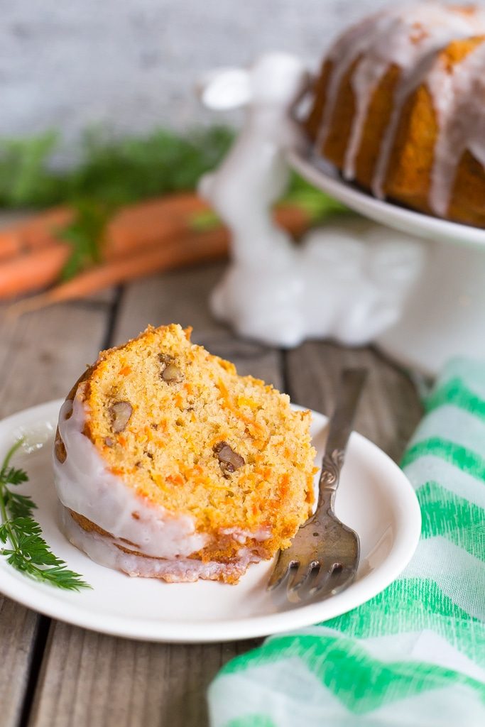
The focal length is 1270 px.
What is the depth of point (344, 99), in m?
0.60
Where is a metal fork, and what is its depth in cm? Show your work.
Location: (324, 525)
Endpoints: (310, 596), (354, 368)
Size in pixels = sqrt((354 - 310)^2 + (596 - 368)^2) = 232 px
Physical size: about 7.8 cm
Distance = focal length * physical size / size in pixels = 1270 * 7.8 / 232 = 42.7 cm
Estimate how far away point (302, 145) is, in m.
0.64
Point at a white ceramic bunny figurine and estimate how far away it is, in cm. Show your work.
Location: (269, 253)
Endpoints: (225, 68), (347, 343)
Size in pixels = sqrt((347 - 225)^2 + (343 - 68)^2) = 301 px
Physical size: about 15.6 cm
Distance = focal length * physical size / size in pixels = 1270 * 15.6 / 301 = 65.8 cm
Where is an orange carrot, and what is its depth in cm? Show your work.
Location: (133, 269)
Endpoints: (11, 308), (226, 236)
Size in pixels = sqrt((226 - 11)^2 + (308 - 236)^2) = 227 px
Physical size: about 13.4 cm
Distance = focal length * physical size / size in pixels = 1270 * 13.4 / 227 = 75.0 cm
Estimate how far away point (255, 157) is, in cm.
64.7
